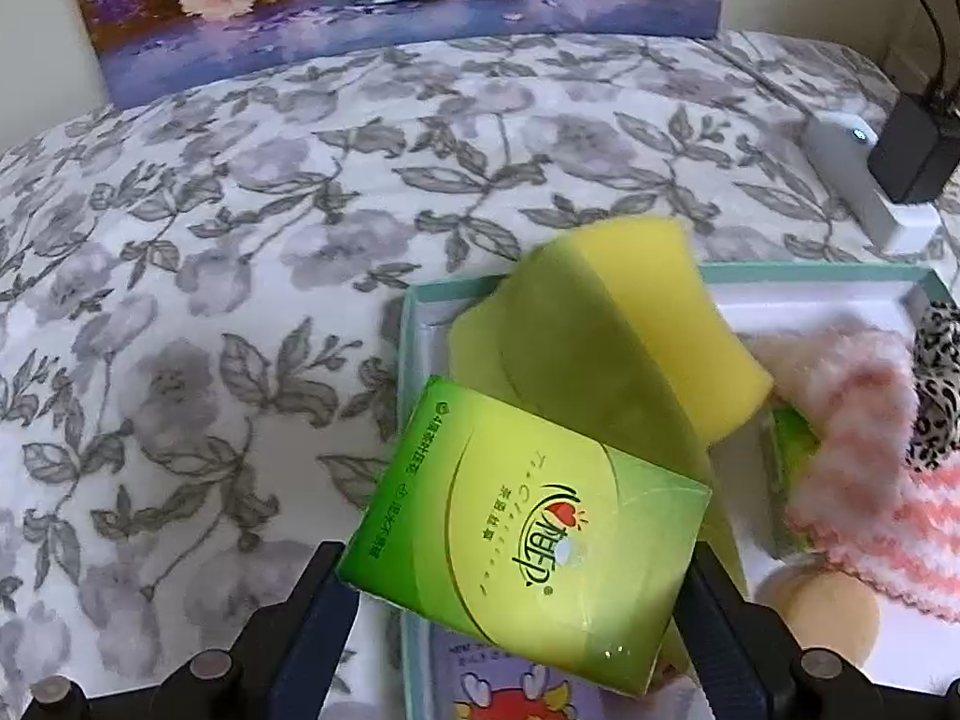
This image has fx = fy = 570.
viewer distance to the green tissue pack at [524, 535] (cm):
10
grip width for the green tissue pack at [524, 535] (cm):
4
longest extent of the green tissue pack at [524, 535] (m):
0.06
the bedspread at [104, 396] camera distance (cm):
27
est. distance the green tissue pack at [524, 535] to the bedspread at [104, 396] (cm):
29
